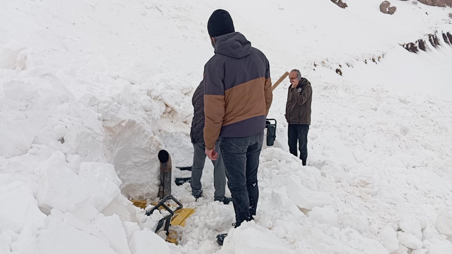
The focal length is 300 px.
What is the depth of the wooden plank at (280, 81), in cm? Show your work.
Edges: (288, 72), (271, 89)
Actual size ~ 35.2 cm
Size in the image = sqrt((288 - 271)**2 + (89 - 72)**2) = 24 px
Distance = focal length * actual size / size in the image = 300 * 35.2 / 24 = 440.0 cm
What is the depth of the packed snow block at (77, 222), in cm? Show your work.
Edges: (63, 217), (91, 232)
Actual size ~ 19.8 cm
Size in the image = sqrt((91 - 63)**2 + (232 - 217)**2) = 32 px
Distance = focal length * actual size / size in the image = 300 * 19.8 / 32 = 185.6 cm
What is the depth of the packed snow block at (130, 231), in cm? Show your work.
Edges: (124, 221), (129, 238)
Actual size ~ 13.7 cm
Size in the image = sqrt((129 - 124)**2 + (238 - 221)**2) = 18 px
Distance = focal length * actual size / size in the image = 300 * 13.7 / 18 = 228.3 cm
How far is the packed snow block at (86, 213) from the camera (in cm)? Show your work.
Edges: (72, 212), (99, 212)
Actual size ~ 17.8 cm
Size in the image = 99 - 72 = 27 px
Distance = focal length * actual size / size in the image = 300 * 17.8 / 27 = 197.8 cm
